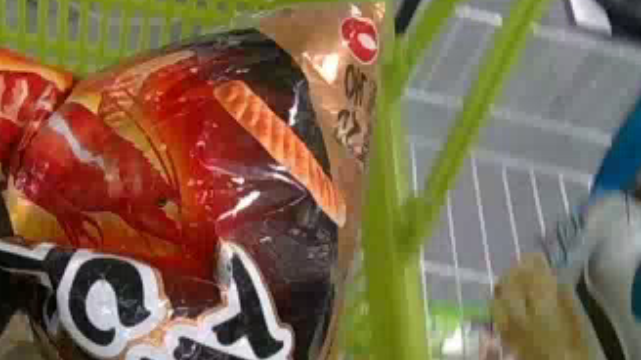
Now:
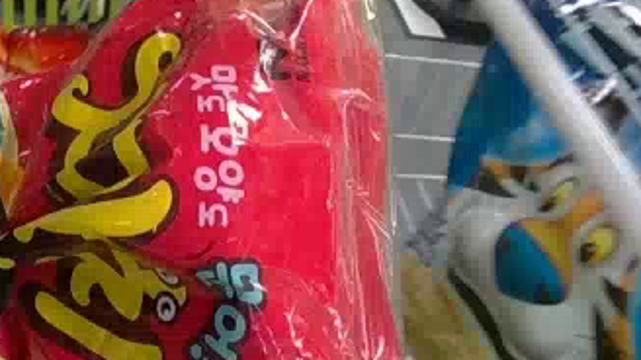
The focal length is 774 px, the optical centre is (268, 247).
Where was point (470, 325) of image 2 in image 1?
[590, 346]
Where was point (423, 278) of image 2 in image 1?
[547, 286]
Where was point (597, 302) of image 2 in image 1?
out of view
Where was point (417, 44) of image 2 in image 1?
[581, 35]
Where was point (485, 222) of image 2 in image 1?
[632, 237]
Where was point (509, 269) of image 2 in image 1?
out of view
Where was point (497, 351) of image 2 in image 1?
out of view
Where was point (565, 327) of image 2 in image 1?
out of view
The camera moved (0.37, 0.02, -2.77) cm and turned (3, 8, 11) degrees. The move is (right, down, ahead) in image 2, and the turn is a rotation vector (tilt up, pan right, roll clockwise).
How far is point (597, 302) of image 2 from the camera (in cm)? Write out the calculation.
Same point in image 1: out of view, so can't triangulate
Depth ≈ 38.8 cm
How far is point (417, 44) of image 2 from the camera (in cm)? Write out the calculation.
Same point in image 1: (581, 35)
Lens distortion: small
Without the rotation = (581, 35) rotated by (-3, -8, -11) degrees = (419, 43)
Disparity in x = 419 − 417 = 2 px, too small to triangulate
Depth ≈ 208.5 cm
